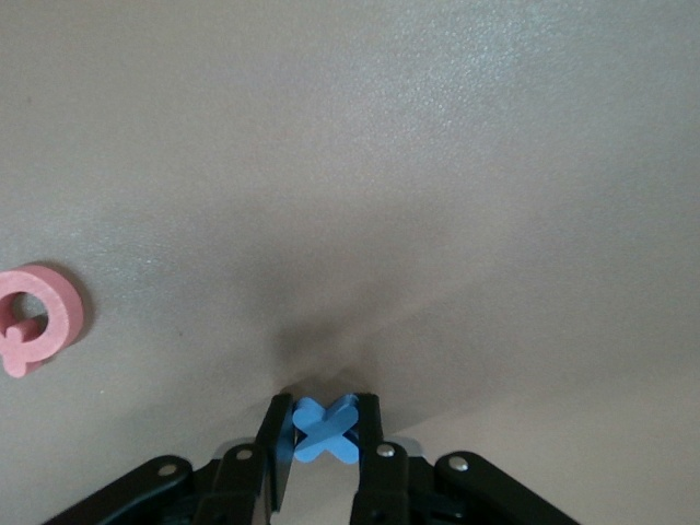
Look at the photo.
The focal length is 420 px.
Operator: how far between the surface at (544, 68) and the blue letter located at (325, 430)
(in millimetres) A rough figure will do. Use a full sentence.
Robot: The estimated distance from the blue letter located at (325, 430) to the surface at (544, 68) is 143 mm.
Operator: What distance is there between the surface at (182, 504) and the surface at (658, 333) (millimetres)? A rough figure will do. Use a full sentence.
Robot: A straight line from the surface at (182, 504) to the surface at (658, 333) would be 167 mm long.
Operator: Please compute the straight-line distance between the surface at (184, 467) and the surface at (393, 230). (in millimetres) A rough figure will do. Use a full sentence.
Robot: Going straight from the surface at (184, 467) to the surface at (393, 230) covers 94 mm.
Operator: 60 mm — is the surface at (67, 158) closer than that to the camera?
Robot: No
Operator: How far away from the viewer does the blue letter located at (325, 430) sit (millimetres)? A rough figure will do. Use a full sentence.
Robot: The camera sees the blue letter located at (325, 430) at a depth of 151 mm.
